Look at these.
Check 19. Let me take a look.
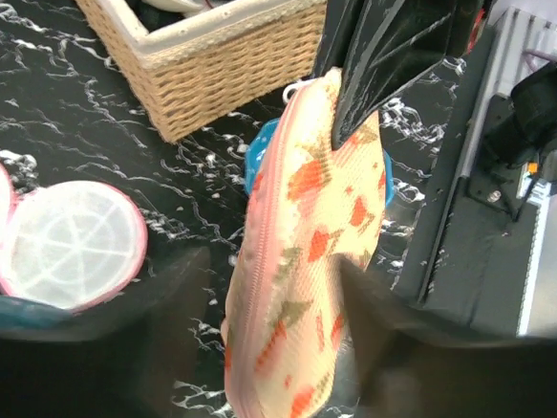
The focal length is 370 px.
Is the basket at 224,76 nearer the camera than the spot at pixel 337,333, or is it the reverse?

The spot at pixel 337,333.

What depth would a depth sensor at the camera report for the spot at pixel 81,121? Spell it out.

Fifty centimetres.

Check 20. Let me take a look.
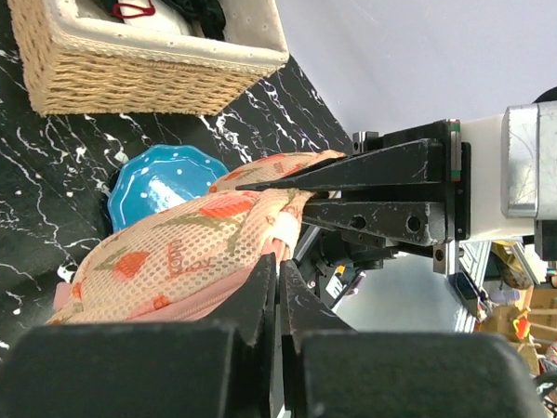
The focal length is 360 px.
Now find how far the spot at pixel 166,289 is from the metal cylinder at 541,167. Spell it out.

Sixteen centimetres.

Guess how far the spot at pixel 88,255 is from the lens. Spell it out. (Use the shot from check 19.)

Forty-three centimetres.

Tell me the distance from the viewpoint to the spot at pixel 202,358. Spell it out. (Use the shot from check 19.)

Forty-one centimetres.

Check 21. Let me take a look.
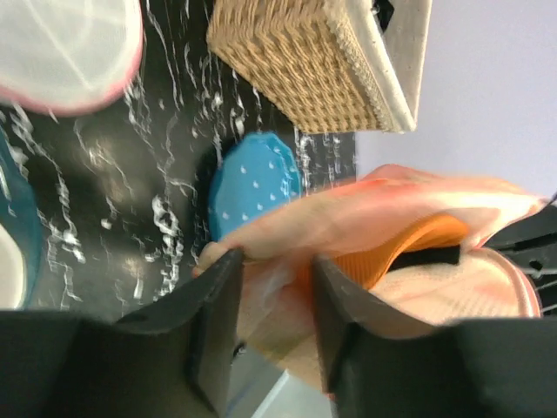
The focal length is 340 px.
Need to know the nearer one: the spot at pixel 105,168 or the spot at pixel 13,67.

The spot at pixel 13,67.

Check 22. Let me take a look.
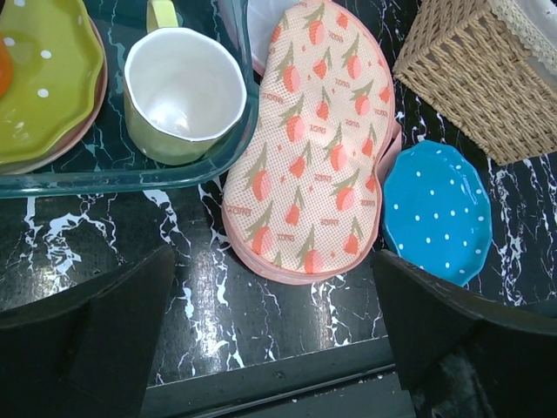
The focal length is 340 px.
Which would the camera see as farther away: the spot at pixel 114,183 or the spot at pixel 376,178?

The spot at pixel 376,178.

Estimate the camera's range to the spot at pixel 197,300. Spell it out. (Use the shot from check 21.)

Nine centimetres.

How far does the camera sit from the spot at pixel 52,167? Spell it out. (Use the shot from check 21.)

Twenty-five centimetres.

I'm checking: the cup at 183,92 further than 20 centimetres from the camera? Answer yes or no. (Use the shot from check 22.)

Yes.

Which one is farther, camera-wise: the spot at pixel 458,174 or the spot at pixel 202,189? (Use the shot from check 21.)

The spot at pixel 458,174.

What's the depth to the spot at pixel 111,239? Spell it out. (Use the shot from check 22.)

Thirty centimetres.

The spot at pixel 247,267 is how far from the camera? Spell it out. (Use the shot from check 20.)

Sixteen centimetres.

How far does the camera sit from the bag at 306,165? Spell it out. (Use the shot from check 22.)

Thirty-five centimetres.

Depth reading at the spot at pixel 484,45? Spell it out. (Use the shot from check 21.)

Sixty-five centimetres.

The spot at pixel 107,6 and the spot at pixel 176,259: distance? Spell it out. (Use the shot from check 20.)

Forty-four centimetres.

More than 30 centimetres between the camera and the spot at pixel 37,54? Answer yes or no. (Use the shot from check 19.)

Yes.

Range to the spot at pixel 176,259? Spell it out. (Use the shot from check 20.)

Seventeen centimetres.

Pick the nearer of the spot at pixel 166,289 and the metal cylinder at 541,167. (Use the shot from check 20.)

The metal cylinder at 541,167.

